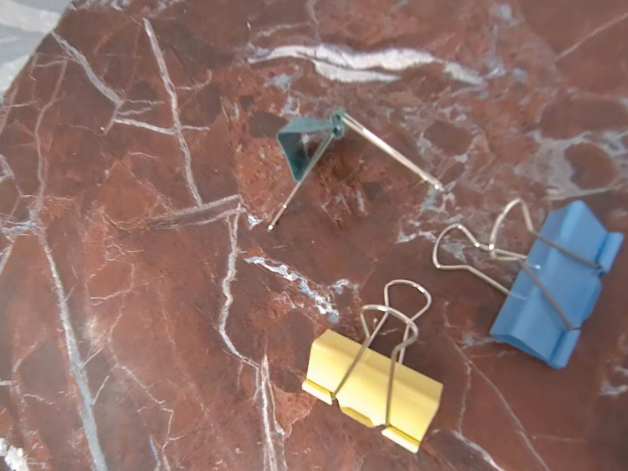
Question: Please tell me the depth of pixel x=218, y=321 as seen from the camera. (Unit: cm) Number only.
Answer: 19.6

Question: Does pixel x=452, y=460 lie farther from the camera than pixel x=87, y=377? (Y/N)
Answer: N.

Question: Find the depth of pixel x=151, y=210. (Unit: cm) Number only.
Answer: 22.5

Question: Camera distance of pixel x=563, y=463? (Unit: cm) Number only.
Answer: 15.2

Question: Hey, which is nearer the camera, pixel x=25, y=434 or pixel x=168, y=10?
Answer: pixel x=25, y=434

